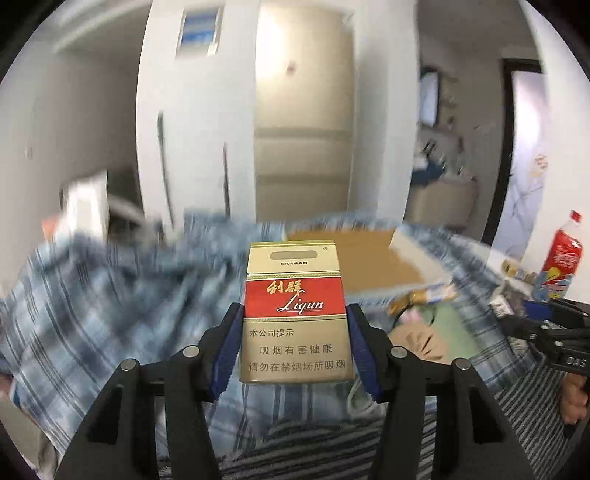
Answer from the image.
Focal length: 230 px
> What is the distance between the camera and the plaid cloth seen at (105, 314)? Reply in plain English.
Relative to the camera, the plaid cloth seen at (105, 314) sits at a depth of 18.0 cm.
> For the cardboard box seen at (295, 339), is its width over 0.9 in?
yes
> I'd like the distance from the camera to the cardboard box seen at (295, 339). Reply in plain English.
The cardboard box seen at (295, 339) lies at roughly 10.5 cm from the camera.
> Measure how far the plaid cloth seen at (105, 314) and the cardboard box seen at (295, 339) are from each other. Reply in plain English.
The direct distance between the plaid cloth seen at (105, 314) and the cardboard box seen at (295, 339) works out to 22.7 cm.
